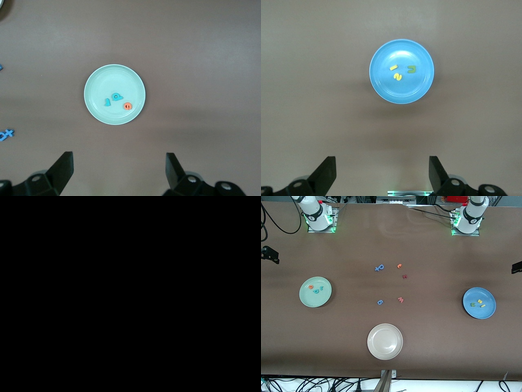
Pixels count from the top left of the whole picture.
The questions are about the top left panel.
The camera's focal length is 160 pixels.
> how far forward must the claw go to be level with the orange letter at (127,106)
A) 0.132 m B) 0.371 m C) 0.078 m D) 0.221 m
B
